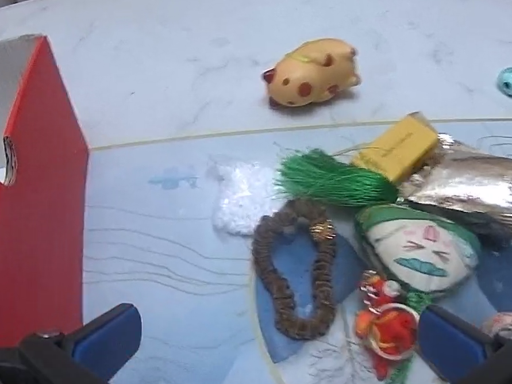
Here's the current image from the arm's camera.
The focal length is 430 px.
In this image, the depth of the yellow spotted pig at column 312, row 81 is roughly 12 in.
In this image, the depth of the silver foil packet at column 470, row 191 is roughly 10 in.
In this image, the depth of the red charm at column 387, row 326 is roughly 8 in.
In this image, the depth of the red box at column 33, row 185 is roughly 7 in.
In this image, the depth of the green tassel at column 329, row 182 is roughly 10 in.
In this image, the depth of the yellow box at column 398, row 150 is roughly 11 in.
